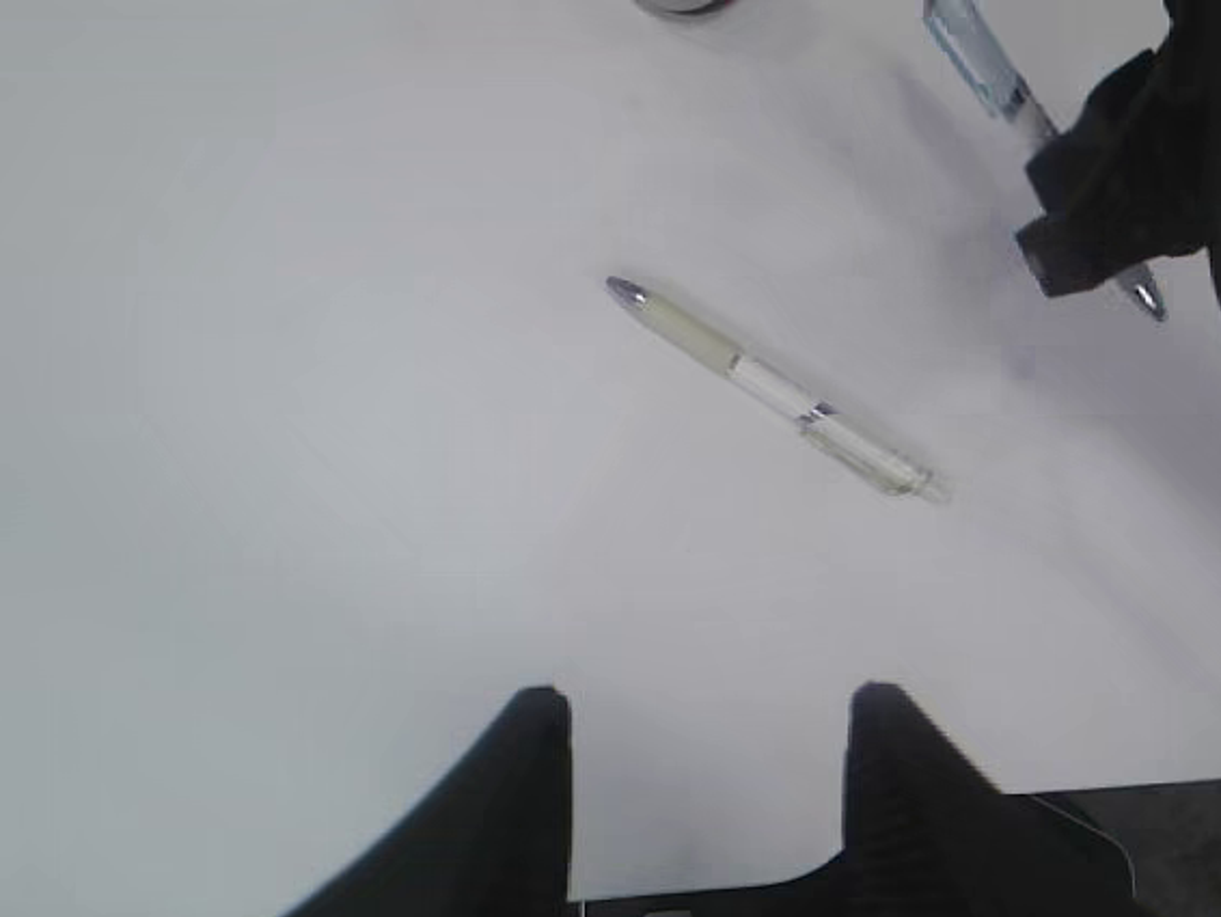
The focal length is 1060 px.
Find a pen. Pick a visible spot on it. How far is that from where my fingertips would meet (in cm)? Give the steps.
Where the fingertips would meet: pixel (711, 762), depth ≈ 12.0 cm
Pen: pixel (889, 473), depth ≈ 38.6 cm
Ahead = object depth - fingertip depth = 38.6 - 12.0 = 26.6 cm
Right of the fingertips ≈ 7.0 cm
Down from the fingertips ≈ -3.5 cm
Total distance = √(ahead² + right² + down²) = √(26.6² + 7.0² + (-3.5)²) = 27.7 cm
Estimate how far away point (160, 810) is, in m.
0.347
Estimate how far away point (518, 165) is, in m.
0.387
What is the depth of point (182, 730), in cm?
35.1
